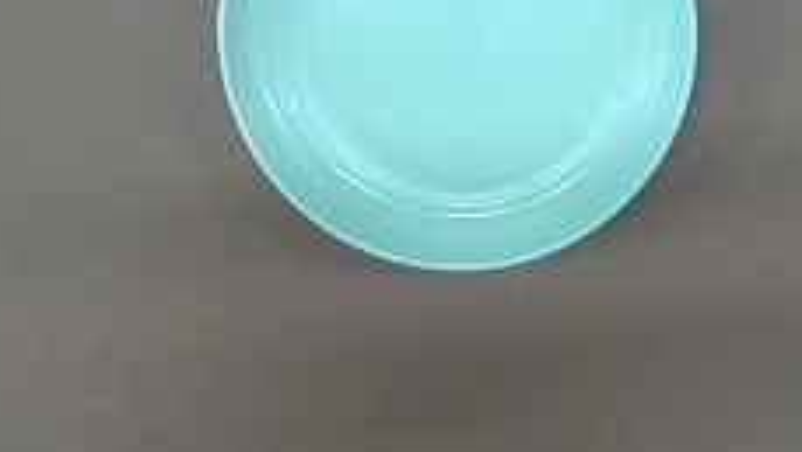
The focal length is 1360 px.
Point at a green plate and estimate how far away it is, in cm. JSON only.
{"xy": [453, 8], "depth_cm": 57.8}
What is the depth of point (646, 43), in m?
0.571
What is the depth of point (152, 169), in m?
0.594
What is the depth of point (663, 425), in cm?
61.2
